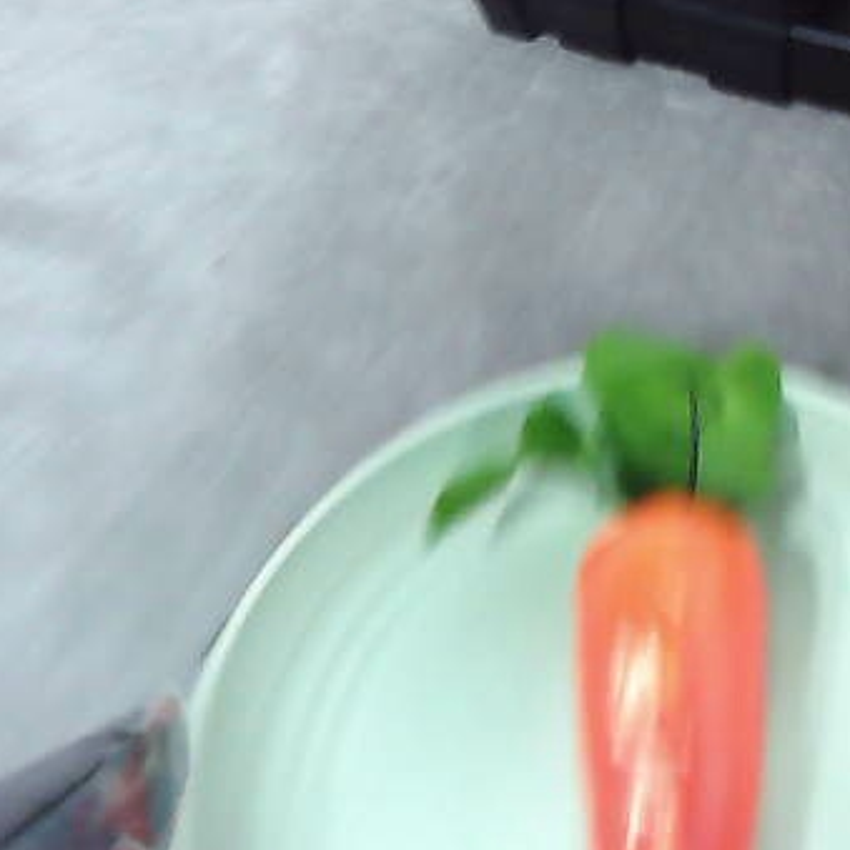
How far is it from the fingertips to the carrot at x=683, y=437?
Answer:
11 cm
